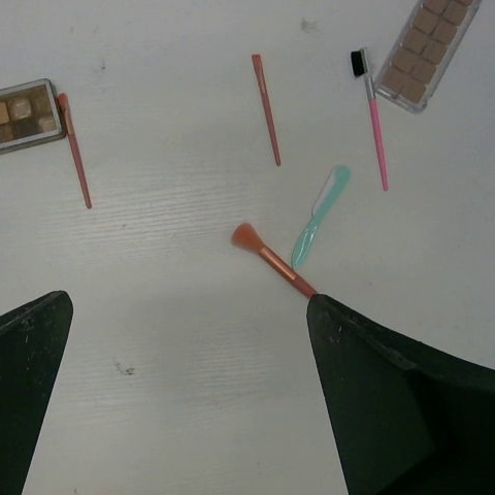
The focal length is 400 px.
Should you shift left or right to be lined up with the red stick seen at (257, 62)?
Right, I think.

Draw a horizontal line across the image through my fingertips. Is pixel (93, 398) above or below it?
Pixel (93, 398) appears below the fingertips in the image.

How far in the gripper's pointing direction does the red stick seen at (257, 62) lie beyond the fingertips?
286 millimeters ahead.

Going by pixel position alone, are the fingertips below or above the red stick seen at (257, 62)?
The fingertips appear below the red stick seen at (257, 62) in the picture.

